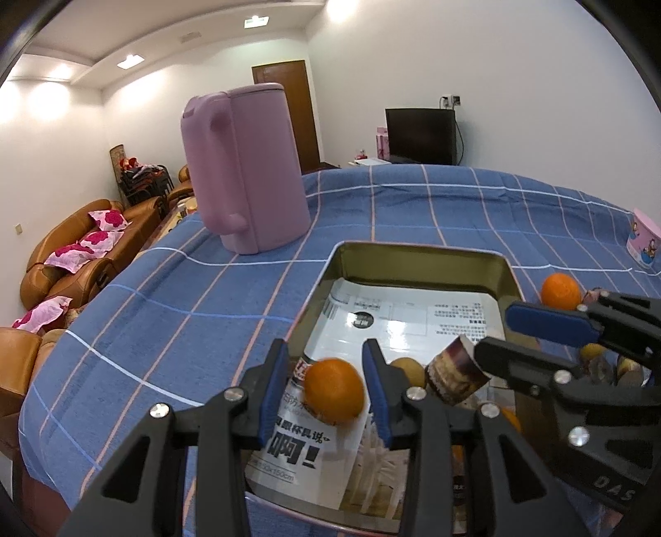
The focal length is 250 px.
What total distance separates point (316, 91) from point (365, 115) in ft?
5.600

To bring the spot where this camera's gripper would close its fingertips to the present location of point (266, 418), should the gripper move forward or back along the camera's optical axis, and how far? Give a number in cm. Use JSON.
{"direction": "back", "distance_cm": 5.8}

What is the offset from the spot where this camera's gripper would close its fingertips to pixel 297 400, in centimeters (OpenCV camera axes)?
(-1.6, 3.8, 1.3)

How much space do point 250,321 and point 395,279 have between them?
0.451ft

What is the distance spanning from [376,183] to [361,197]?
0.034m

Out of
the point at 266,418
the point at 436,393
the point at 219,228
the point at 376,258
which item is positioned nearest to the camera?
the point at 266,418

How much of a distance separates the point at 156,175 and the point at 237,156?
3.811 metres

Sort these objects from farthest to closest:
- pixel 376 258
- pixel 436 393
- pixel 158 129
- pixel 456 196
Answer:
1. pixel 158 129
2. pixel 456 196
3. pixel 376 258
4. pixel 436 393

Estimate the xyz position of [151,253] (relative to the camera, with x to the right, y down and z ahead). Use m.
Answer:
(-0.255, -0.044, 0.310)

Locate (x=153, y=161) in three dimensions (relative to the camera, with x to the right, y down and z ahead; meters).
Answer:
(-2.756, -1.953, 3.056)

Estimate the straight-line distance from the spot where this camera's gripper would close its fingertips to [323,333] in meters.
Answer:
0.059

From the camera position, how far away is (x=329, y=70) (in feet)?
8.534

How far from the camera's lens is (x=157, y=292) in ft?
0.843

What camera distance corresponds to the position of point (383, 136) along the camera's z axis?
1.958 meters

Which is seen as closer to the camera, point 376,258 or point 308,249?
point 376,258

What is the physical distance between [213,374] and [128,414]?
0.284ft

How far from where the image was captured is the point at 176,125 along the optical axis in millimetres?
2915

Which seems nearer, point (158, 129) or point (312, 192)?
point (312, 192)

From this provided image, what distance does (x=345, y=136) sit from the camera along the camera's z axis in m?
3.026

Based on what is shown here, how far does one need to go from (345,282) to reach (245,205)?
0.154 metres

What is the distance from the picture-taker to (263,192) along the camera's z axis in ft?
0.945

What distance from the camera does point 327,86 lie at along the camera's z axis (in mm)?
2866

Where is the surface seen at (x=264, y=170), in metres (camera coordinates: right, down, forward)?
(-0.071, -0.134, 0.276)

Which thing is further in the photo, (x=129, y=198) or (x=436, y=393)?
(x=129, y=198)

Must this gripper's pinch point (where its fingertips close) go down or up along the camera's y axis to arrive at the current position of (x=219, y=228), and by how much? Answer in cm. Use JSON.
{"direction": "up", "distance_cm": 9.3}

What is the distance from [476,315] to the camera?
184mm

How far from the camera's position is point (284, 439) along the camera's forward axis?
0.407ft
